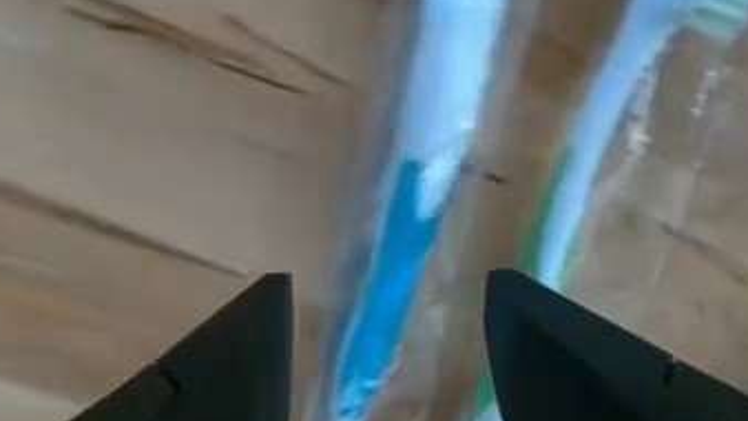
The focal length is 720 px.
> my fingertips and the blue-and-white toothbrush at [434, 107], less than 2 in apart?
Yep.
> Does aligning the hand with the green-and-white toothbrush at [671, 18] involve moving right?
Yep.
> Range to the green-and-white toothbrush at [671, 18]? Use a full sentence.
Seen from the camera, the green-and-white toothbrush at [671, 18] lies at a depth of 4.1 in.
